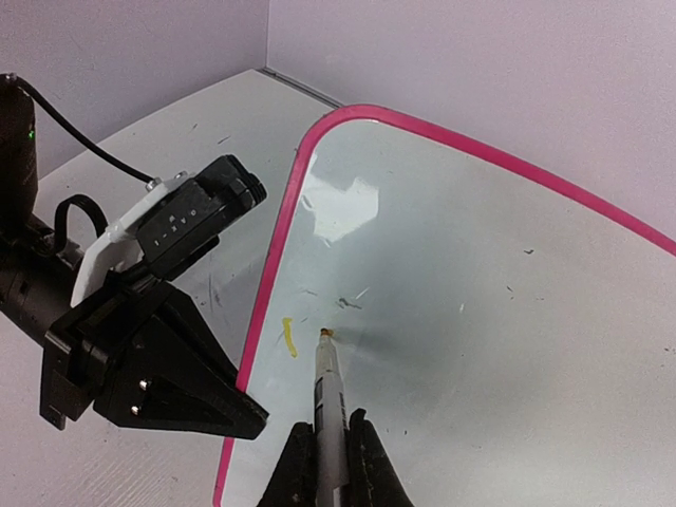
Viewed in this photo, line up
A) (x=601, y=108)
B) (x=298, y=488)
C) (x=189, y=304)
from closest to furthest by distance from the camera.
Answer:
1. (x=298, y=488)
2. (x=189, y=304)
3. (x=601, y=108)

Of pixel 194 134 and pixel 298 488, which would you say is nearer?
pixel 298 488

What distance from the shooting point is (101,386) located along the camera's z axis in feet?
0.465

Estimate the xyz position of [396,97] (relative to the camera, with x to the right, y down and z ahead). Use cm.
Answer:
(10.8, -25.4, 54.9)

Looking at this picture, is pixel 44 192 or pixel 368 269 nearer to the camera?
pixel 368 269

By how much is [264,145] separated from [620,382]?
48.9cm

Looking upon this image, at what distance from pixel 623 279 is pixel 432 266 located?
0.092 m

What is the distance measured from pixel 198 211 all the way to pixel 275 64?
678mm

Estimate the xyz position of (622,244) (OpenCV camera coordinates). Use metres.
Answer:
(0.125, -0.004, 0.121)

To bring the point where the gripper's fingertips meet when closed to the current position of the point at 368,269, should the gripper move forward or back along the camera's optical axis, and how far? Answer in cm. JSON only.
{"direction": "forward", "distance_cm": 5.2}

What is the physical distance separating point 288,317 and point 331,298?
2.2 centimetres

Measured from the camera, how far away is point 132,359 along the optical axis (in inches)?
5.62

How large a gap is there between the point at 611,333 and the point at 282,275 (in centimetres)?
15.6

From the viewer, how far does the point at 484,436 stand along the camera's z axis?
0.529 ft

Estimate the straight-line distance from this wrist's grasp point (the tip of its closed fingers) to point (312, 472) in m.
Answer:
0.022

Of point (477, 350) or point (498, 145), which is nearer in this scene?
point (477, 350)

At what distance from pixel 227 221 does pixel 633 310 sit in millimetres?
185

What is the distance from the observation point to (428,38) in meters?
0.447

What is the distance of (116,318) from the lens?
142 millimetres

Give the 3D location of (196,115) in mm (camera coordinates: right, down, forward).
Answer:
(-214, -222, 531)

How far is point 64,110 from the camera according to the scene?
414mm

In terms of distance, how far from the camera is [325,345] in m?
0.139

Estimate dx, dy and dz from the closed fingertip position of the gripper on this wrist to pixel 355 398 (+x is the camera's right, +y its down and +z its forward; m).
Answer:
(0.010, 0.019, 0.073)

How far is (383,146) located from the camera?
0.129 m

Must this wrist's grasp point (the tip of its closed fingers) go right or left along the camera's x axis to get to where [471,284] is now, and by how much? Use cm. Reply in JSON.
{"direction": "right", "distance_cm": 5.5}

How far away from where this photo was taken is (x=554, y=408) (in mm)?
150

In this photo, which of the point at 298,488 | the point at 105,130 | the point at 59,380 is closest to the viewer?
the point at 298,488
